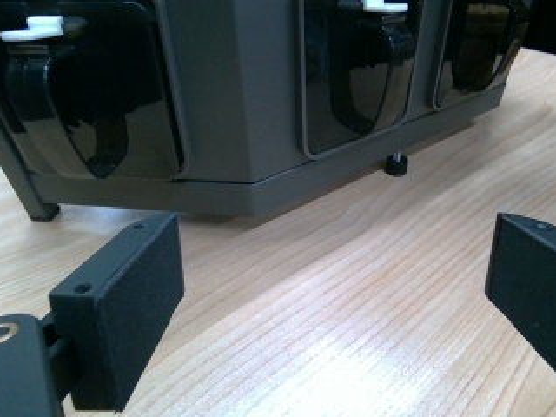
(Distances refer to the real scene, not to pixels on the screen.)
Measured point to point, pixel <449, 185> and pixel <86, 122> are 207 millimetres apart.
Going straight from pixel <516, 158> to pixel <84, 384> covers 293 millimetres.
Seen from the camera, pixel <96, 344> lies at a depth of 68 millimetres.
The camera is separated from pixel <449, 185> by 239 millimetres.
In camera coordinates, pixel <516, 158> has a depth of 264 millimetres.
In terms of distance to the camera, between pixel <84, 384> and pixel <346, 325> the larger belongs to pixel <346, 325>.
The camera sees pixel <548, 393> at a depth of 130 millimetres.
